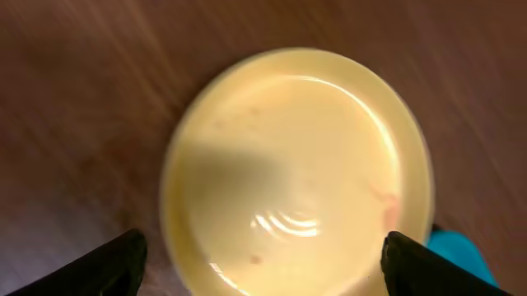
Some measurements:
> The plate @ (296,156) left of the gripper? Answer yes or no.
No.
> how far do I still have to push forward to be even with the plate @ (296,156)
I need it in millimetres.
103 mm.
